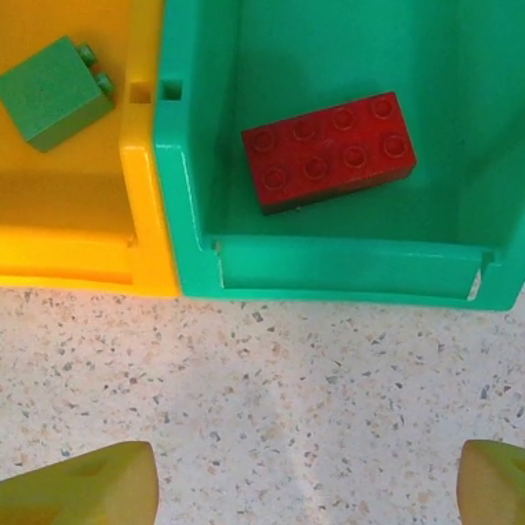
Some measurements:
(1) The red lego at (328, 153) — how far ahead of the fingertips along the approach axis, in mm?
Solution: Around 141 millimetres.
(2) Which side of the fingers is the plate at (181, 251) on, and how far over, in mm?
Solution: Not in view.
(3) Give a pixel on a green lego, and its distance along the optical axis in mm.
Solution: (53, 94), 222 millimetres
